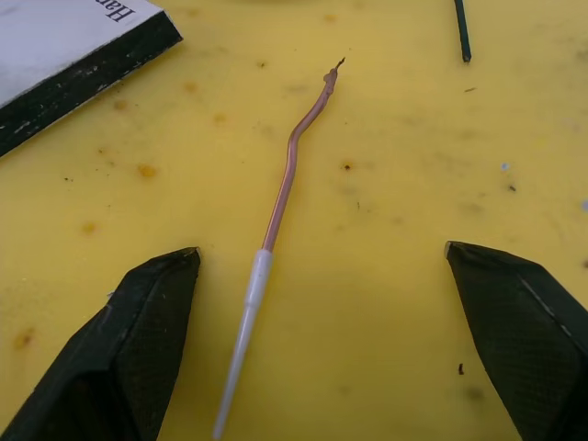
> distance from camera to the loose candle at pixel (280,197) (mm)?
~111 mm
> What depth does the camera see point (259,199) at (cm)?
~11 cm
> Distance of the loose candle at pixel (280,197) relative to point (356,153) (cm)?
~3 cm
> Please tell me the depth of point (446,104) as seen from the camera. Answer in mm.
~139 mm
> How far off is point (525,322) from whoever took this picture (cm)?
~7 cm
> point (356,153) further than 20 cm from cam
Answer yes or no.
no
